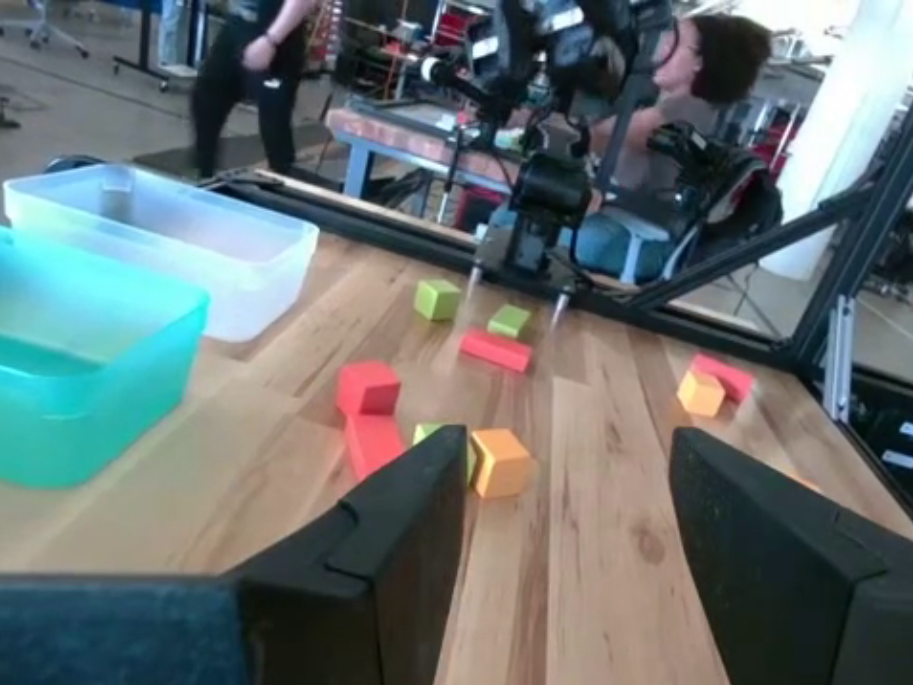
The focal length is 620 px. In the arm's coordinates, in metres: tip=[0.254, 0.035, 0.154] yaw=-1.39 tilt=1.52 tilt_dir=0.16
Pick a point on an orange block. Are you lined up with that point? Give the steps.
Orange block: at (504, 458)
Going straight down, the gripper lands: below the image
Offset right in the image ≈ 0.019 m
Offset up in the image ≈ 0.221 m
Image right, in the arm's axes = (cos(yaw), sin(yaw)) = (cos(-1.39), sin(-1.39)) = (0.180, -0.984)
Image up, in the arm's axes = (-sin(yaw), cos(yaw)) = (0.984, 0.180)
Move = offset right × image right + offset up × image up = 0.019 × (0.180, -0.984) + 0.221 × (0.984, 0.180) = (0.221, 0.021) m
New position = tip + move = (0.254, 0.035) + (0.221, 0.021) = (0.475, 0.056) m
Distance to move = √(0.221² + 0.021²) = 0.222 m
Lined up (within 0.02 m)? 0.222 ≥ 0.02, so no
